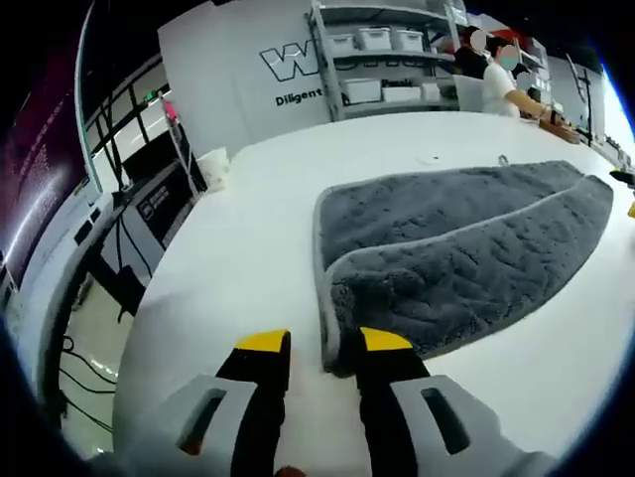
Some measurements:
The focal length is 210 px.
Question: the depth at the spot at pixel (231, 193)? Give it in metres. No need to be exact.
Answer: 0.39

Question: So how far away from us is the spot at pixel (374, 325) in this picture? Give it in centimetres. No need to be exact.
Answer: 12

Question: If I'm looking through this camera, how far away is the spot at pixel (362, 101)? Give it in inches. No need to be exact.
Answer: 71

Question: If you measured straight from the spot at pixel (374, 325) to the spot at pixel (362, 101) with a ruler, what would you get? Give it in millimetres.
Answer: 2268

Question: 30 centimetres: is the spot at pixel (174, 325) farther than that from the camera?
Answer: no

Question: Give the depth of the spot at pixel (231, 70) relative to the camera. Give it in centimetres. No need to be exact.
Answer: 160

